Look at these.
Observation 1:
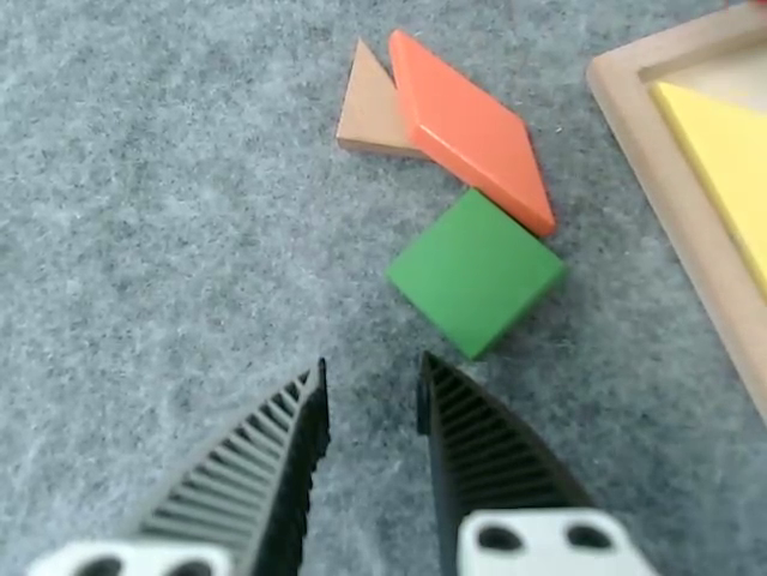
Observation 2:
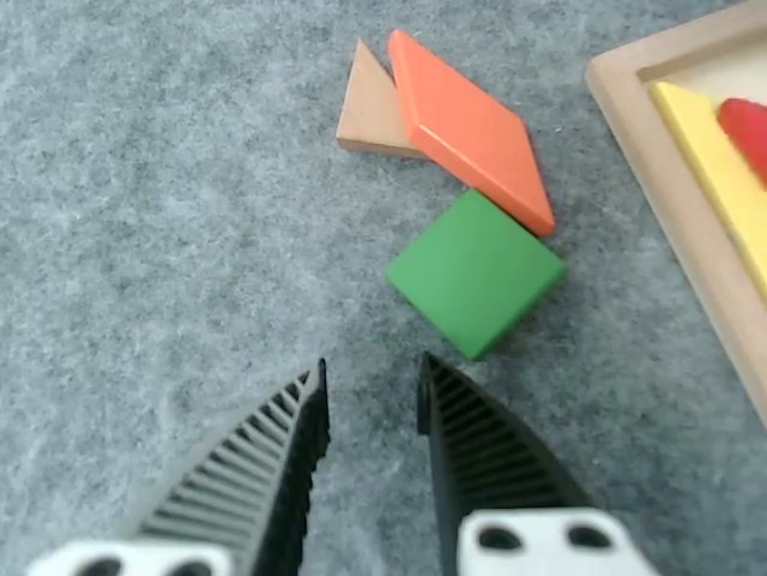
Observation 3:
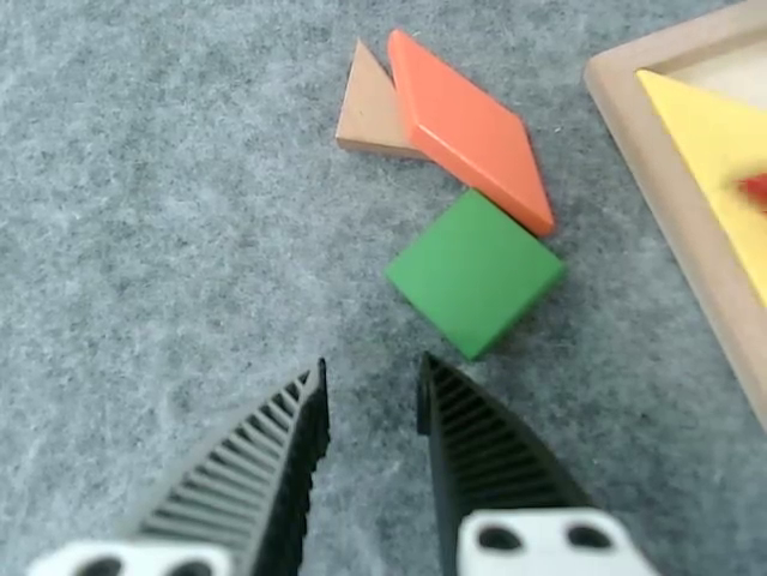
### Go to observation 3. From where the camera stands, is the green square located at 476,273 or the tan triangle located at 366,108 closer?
The green square.

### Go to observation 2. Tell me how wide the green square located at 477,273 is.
Around 3.4 cm.

